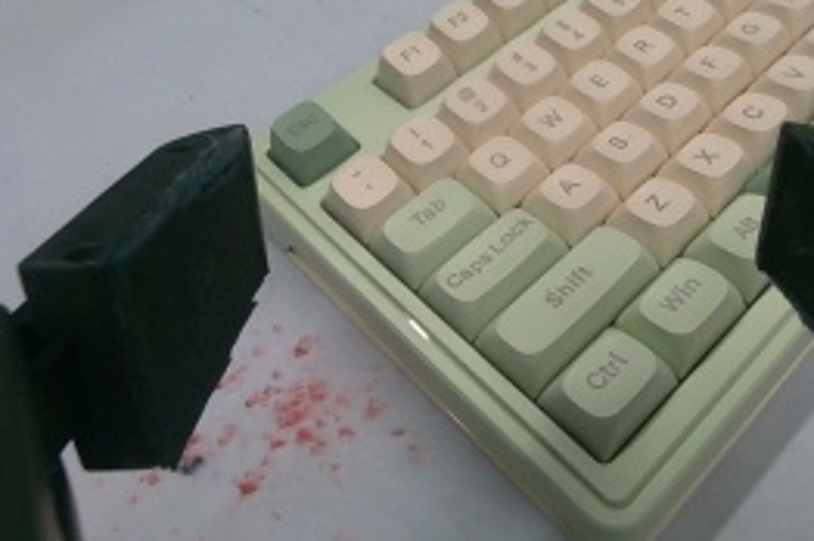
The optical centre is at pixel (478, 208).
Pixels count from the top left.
Can you work out the 3D position of the pale green key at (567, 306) relative to the camera? Please use x right, y down, z forward and give the numbers in mm. (18, 20, 141)
